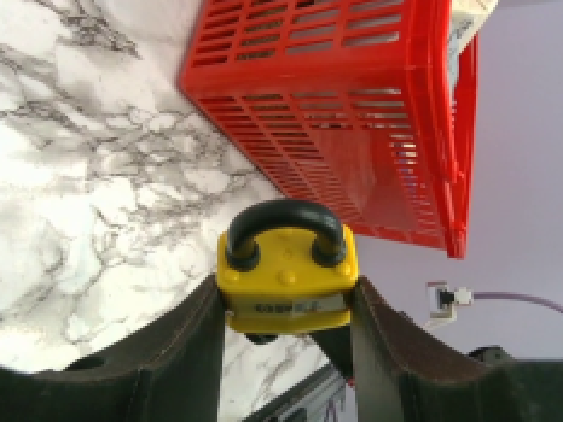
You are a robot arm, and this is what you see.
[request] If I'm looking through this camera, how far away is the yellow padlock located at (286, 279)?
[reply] Depth: 0.12 metres.
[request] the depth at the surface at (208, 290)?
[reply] Maybe 0.13 metres.
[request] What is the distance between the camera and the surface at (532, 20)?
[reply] The depth is 0.75 metres.
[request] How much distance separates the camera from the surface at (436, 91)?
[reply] Somewhere near 0.26 metres.
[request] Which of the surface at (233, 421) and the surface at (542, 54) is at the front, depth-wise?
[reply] I'd say the surface at (233, 421).
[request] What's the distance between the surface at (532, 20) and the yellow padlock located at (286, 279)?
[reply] Estimated: 0.87 metres.
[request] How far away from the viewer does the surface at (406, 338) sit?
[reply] I'd say 0.09 metres.
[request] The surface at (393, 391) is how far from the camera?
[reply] About 0.07 metres.
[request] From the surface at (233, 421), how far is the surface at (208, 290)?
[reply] I'd say 0.44 metres.
